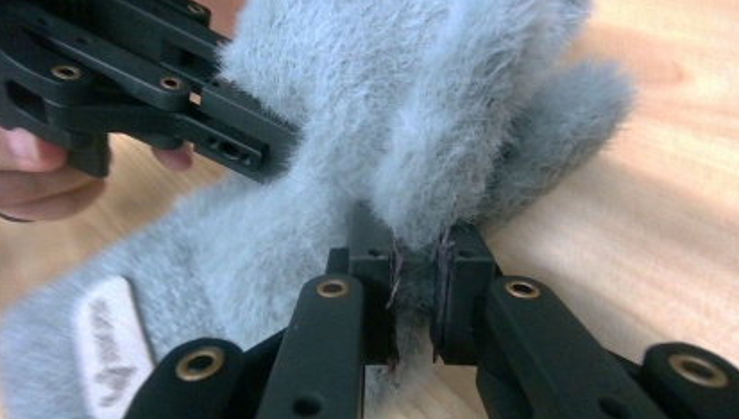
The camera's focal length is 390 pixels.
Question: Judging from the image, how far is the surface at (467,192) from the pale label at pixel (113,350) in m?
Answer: 0.177

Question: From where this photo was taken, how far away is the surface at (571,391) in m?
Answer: 0.047

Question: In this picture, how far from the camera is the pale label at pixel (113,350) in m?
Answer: 0.174

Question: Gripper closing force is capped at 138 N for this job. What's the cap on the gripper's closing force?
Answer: The closing force is capped at 138 N.

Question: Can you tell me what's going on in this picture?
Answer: A black gripper at the bottom of the view is closed around part of a fluffy grey item on a pale wooden surface. A second black gripper device reaches in from the upper left, with a person's fingers visible beside it. The grey item has a pale label with dark markings at the lower left.

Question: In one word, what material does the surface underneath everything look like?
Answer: Wood

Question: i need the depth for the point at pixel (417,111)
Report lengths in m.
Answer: 0.083

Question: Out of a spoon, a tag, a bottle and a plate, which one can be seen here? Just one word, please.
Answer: Tag

